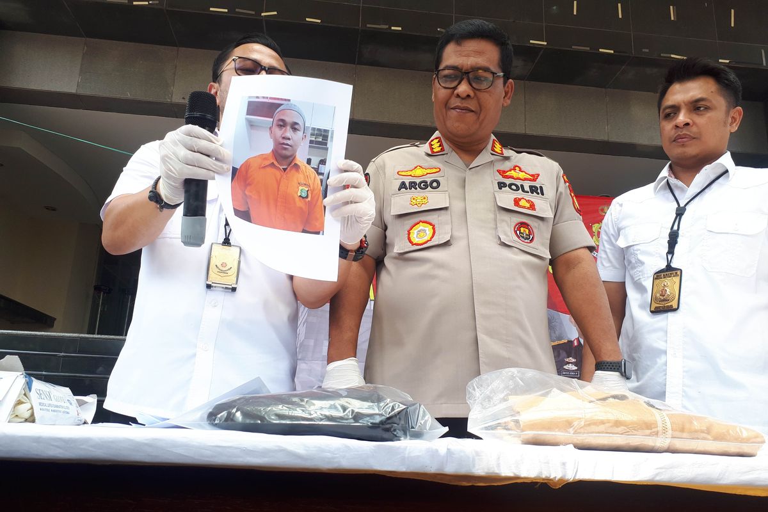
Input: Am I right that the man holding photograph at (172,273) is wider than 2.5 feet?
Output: no
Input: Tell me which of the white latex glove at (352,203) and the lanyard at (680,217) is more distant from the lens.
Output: the lanyard
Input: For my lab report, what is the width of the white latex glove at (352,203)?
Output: 0.3 feet
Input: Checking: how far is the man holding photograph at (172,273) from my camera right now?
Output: 6.6 feet
